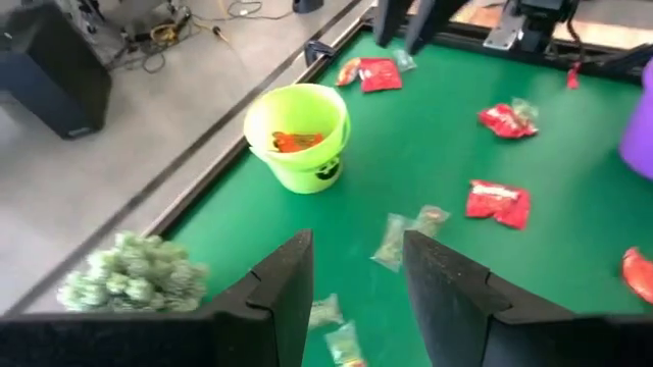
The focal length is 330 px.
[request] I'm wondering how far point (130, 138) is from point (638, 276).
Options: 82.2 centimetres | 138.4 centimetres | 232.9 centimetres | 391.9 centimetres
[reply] 232.9 centimetres
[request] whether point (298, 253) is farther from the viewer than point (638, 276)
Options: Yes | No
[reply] No
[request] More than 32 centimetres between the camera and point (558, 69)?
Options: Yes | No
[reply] Yes
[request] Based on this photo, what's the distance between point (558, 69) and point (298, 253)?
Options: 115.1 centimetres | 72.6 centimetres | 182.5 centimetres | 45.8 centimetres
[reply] 72.6 centimetres
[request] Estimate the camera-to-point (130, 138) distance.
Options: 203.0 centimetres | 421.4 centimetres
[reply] 203.0 centimetres
